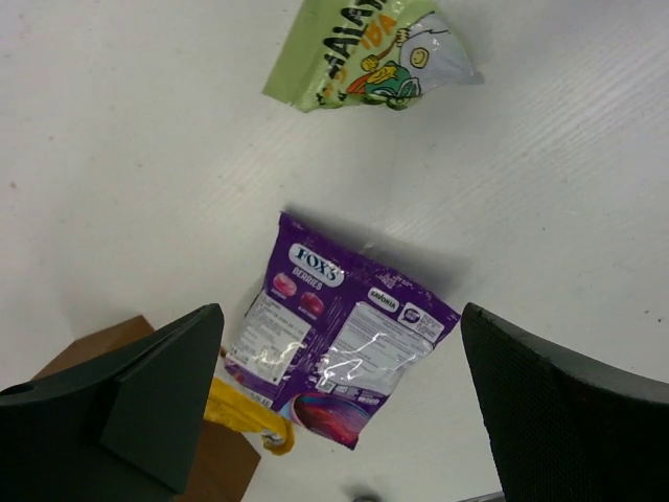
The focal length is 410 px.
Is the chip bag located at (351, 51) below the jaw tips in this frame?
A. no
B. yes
A
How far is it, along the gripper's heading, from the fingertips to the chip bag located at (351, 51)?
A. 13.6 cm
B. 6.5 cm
A
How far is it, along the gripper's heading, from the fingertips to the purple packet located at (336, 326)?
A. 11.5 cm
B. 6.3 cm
B
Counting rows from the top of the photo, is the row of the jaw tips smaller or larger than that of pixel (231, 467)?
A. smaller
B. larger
A
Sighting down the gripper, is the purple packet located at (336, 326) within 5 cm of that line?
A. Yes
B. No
B
